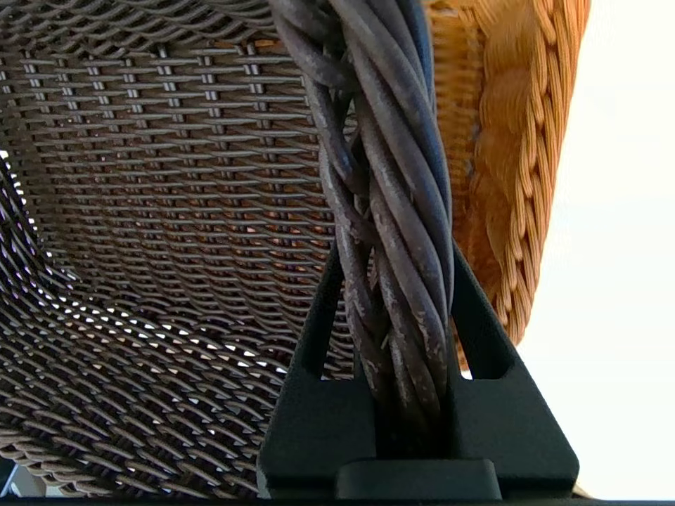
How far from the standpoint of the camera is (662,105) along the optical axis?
0.782ft

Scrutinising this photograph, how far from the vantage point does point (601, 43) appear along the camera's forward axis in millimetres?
241

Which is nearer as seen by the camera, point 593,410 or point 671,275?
point 671,275

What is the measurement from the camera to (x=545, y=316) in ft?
1.002

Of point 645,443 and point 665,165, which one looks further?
point 645,443

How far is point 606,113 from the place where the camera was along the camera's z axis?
0.250m

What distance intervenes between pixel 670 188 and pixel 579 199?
4.6 centimetres

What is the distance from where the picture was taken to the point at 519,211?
15.5 centimetres

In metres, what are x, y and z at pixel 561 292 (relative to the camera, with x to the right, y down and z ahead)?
(0.148, 0.026, 0.295)

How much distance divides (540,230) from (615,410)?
0.746 ft

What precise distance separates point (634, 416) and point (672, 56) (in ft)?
0.747

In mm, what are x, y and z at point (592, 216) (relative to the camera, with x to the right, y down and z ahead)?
(155, -22, 272)

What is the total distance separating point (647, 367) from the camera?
0.948 feet

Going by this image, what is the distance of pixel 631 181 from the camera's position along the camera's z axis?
0.257m

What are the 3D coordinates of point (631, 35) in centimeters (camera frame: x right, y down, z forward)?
(15.4, -11.4, 23.4)

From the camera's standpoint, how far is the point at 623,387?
0.986 feet

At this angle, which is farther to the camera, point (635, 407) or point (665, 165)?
point (635, 407)

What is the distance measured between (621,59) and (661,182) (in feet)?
0.236

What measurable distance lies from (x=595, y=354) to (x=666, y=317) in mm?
49

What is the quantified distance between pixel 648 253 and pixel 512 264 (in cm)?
16.0

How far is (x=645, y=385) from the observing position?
0.965 ft
